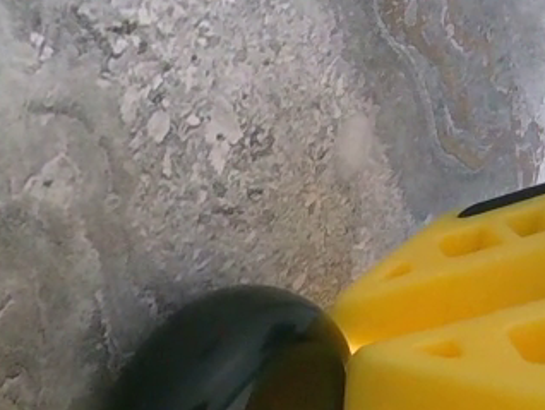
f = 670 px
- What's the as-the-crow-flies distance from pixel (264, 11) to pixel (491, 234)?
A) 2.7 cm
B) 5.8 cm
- B) 5.8 cm
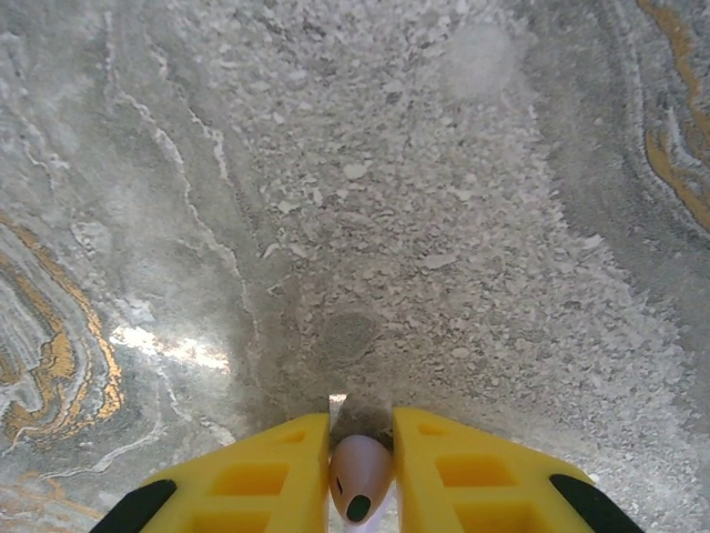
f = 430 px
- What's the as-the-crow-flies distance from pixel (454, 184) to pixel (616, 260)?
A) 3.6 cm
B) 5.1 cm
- A) 3.6 cm
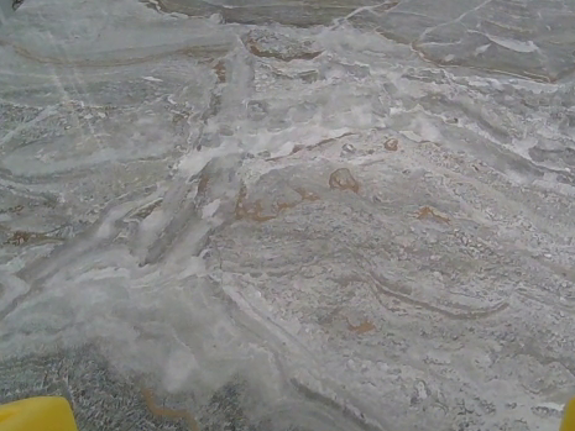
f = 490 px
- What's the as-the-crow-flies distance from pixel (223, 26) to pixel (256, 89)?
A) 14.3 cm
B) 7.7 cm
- B) 7.7 cm
